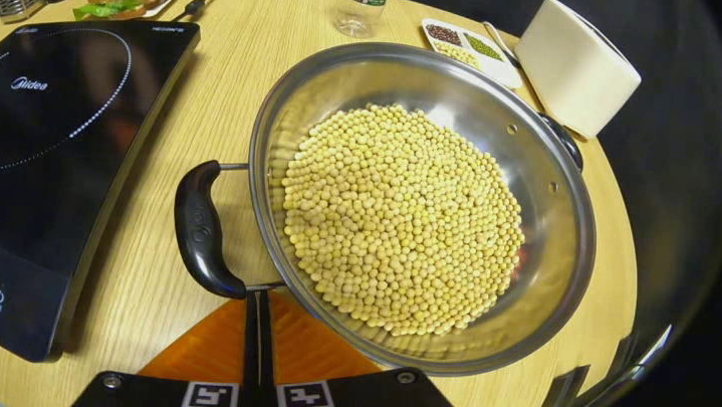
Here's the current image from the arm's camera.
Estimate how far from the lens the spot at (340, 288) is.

0.211 m

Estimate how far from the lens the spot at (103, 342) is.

0.142 m

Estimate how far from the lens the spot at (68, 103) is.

0.154 m

